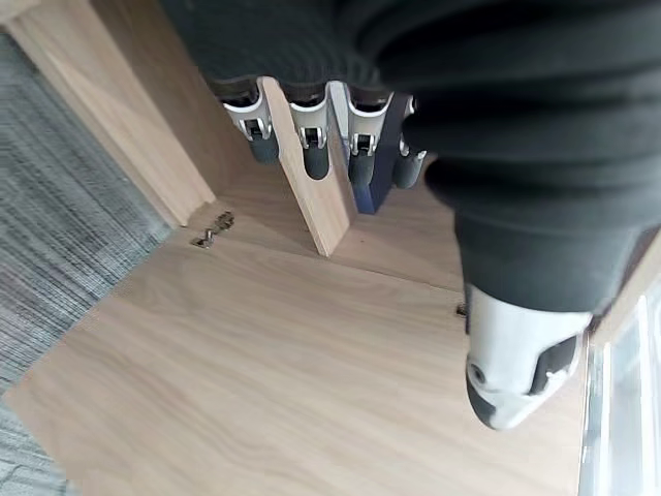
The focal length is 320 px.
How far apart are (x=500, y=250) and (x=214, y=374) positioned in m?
0.52

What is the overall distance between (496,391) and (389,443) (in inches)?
13.79

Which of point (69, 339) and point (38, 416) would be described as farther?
point (69, 339)

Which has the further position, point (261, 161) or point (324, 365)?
point (324, 365)

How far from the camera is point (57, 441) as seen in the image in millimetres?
530

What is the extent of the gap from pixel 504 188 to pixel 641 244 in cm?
39.0

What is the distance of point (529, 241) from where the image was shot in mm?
64

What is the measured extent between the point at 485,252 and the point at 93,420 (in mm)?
684

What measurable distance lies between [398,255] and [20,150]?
640 millimetres

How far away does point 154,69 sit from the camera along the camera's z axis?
0.61 metres

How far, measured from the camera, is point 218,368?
51.2 cm

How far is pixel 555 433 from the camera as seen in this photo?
1.145 feet

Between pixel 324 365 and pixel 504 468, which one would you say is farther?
pixel 324 365

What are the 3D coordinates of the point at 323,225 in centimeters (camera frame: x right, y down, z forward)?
(-2.2, -6.6, 52.9)

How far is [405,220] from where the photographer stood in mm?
575

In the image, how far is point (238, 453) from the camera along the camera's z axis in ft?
1.43

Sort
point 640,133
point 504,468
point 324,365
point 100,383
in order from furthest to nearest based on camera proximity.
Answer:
point 100,383
point 324,365
point 504,468
point 640,133

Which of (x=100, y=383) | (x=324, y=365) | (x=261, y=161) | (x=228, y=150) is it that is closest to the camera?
(x=261, y=161)

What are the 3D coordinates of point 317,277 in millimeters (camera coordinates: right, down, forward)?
(-34, 20, 545)

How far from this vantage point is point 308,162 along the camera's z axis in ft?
0.55

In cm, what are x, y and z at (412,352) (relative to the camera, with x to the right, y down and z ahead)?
(10.2, 11.8, 43.5)

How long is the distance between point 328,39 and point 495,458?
42.3 centimetres

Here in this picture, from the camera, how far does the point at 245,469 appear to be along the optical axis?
422 mm
